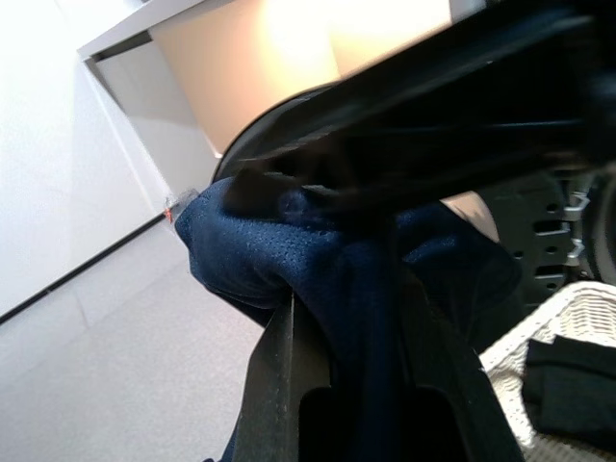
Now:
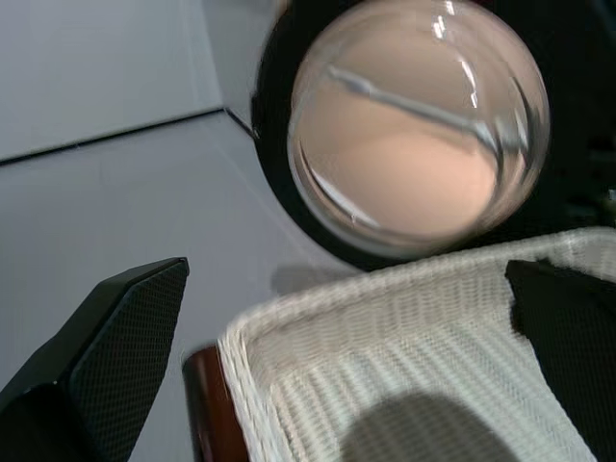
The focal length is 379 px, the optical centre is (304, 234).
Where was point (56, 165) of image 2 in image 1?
[33, 320]
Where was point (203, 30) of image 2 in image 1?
[135, 142]
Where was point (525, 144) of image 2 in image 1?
hidden
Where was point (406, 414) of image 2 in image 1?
out of view
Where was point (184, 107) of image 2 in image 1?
[140, 216]
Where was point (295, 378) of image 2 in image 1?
out of view
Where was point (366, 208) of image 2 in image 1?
hidden
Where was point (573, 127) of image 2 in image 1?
[510, 216]
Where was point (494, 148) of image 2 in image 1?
hidden
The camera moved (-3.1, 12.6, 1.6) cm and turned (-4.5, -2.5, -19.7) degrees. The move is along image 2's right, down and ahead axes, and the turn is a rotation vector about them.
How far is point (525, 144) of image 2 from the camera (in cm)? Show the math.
In image 1: hidden, so can't triangulate
Depth by eye ≈ 36.3 cm
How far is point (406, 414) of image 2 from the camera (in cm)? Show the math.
In image 1: out of view, so can't triangulate
Depth by eye ≈ 28.4 cm
